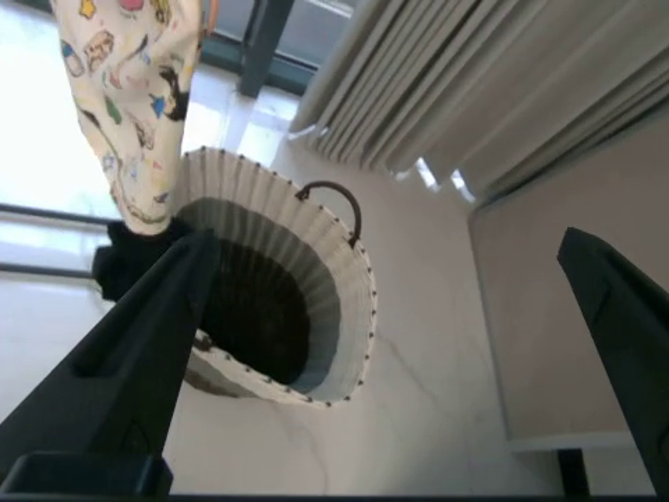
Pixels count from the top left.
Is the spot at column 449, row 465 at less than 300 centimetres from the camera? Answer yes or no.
Yes.
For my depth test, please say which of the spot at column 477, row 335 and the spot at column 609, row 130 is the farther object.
The spot at column 477, row 335.
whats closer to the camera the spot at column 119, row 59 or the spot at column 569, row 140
The spot at column 119, row 59.
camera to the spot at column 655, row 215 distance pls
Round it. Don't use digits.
One hundred fourteen centimetres.
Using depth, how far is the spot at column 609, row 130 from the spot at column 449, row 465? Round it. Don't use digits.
One hundred eight centimetres.
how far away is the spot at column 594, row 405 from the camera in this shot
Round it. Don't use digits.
One hundred seventeen centimetres.
